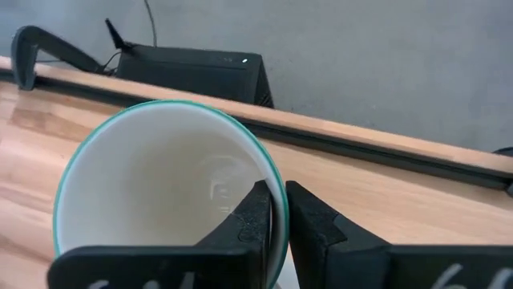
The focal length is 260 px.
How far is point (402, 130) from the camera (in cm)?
105.8
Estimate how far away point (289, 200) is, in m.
0.093
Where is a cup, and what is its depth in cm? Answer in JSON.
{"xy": [168, 164], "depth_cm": 12.6}
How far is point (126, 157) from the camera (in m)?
0.111
